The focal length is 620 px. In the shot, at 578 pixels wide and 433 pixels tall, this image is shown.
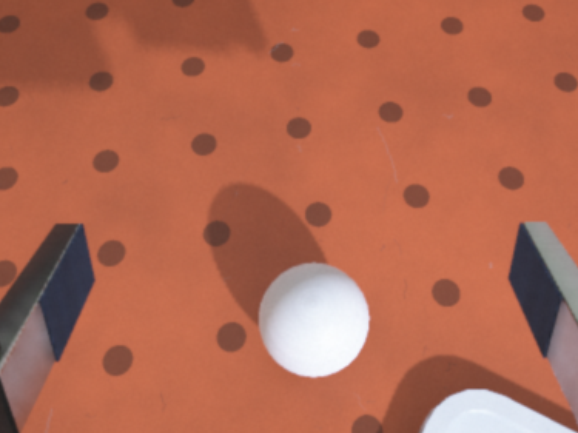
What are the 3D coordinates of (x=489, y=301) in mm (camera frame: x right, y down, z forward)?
(83, 35, 255)

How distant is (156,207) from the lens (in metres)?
0.276

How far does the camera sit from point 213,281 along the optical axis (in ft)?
0.861

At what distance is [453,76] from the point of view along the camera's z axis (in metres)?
0.298

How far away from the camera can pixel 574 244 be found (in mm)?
264

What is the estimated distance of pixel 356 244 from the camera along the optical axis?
10.49 inches

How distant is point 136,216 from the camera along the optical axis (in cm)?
27.4

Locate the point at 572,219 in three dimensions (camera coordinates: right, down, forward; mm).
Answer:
(126, 1, 268)

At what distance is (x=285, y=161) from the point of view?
0.928 feet

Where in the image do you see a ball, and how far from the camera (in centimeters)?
[313,319], 21.4 centimeters

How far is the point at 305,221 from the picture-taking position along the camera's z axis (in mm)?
271
